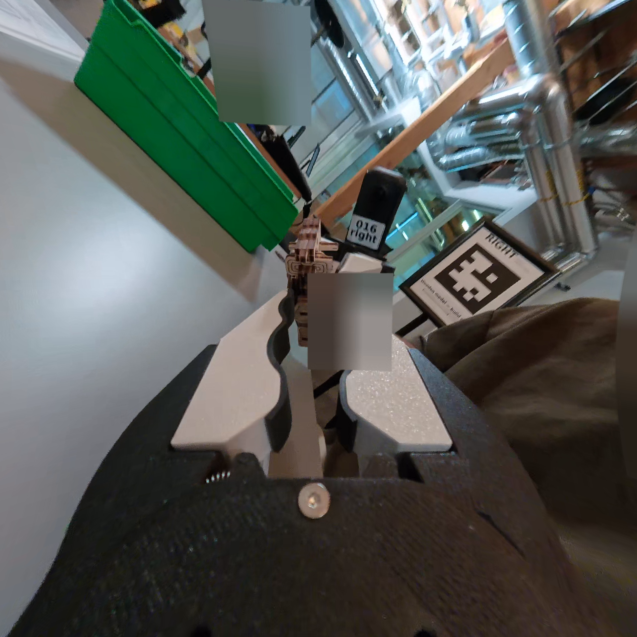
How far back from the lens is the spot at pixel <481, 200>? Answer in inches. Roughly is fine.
128 inches
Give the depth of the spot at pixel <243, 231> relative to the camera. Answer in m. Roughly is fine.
0.40 metres
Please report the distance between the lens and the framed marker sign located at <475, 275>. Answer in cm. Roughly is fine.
74 centimetres
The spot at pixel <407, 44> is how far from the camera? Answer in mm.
3513 millimetres
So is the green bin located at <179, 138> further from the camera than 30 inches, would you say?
No
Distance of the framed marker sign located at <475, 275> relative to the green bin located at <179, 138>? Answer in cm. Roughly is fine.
74 centimetres
